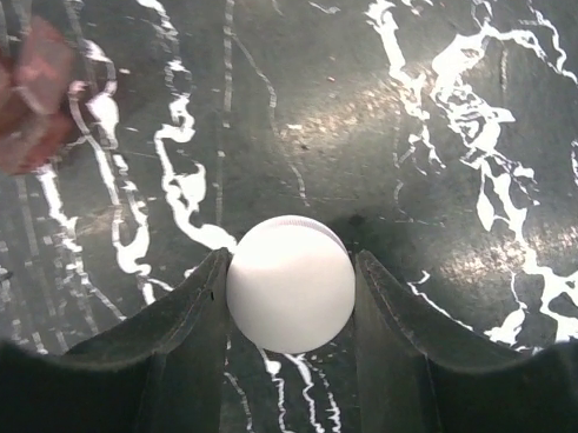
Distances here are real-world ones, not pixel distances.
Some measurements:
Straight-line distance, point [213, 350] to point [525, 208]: 0.152 m.
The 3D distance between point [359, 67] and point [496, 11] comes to 0.062 m.
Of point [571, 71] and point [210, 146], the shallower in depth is point [571, 71].
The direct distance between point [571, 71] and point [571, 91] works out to 0.008 m.
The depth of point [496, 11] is 0.192 m.
